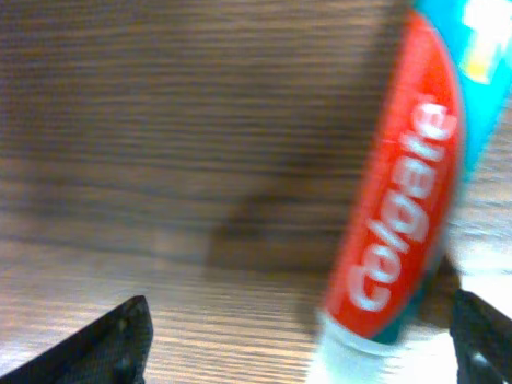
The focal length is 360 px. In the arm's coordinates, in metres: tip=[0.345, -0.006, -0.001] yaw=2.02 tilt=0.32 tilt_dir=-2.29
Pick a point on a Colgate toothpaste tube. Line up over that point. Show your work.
Colgate toothpaste tube: pixel (472, 27)
Spot straight below the gripper: (291, 299)
Error right in the image ≈ 0.039 m
Error up in the image ≈ 0.069 m
Image right, in the arm's axes = (cos(yaw), sin(yaw)) = (cos(2.02), sin(2.02)) = (-0.434, 0.901)
Image up, in the arm's axes = (-sin(yaw), cos(yaw)) = (-0.901, -0.434)
Move = error right · image right + error up · image up = 0.039 · (-0.434, 0.901) + 0.069 · (-0.901, -0.434) = (-0.079, 0.005) m
Target = tip + move = (0.345, -0.006) + (-0.079, 0.005) = (0.266, -0.001) m
Length of the move = √((-0.079)² + 0.005²) = 0.079 m
Lined up before the move (within 0.02 m)? 0.079 ≥ 0.02, so no
